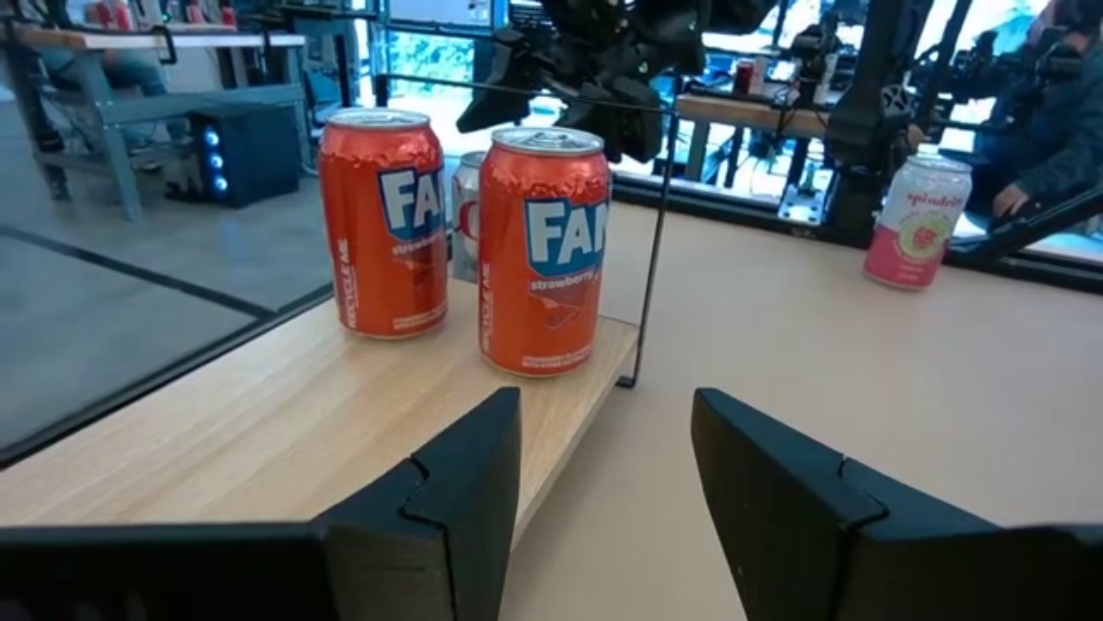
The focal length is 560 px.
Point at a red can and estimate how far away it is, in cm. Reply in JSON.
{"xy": [381, 156], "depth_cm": 28.0}
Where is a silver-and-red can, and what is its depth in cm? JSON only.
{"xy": [933, 183], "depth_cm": 54.0}
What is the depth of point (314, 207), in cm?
307.7
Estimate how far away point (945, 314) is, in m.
0.544
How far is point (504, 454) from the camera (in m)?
0.084
